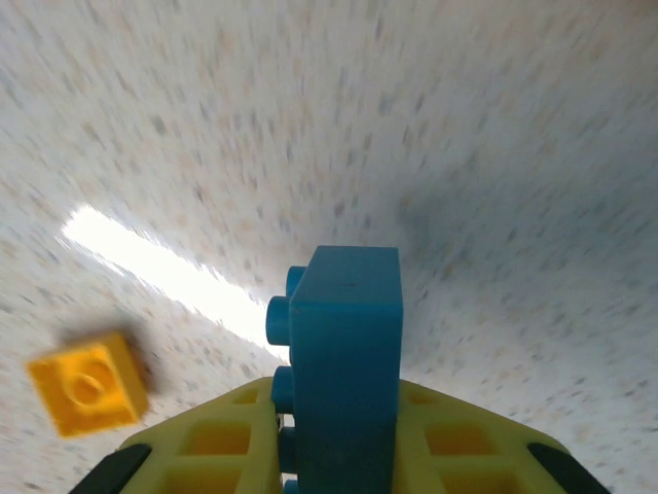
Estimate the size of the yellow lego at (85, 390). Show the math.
Real span: about 3.5 cm
Endpoints: (45, 404), (137, 372)
Span in the image = sqrt((137 - 45)^2 + (404 - 372)^2) = 97 px
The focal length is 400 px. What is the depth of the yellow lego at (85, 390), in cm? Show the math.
Depth = focal length * real span / span in the image = 400 * 3.5 / 97 = 14.4 cm
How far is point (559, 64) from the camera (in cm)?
11.5
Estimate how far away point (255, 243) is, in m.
0.134
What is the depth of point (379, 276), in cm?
7.8
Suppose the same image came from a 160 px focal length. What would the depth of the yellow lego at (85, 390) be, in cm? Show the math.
Depth = focal length * real span / span in the image = 160 * 3.5 / 97 = 5.8 cm
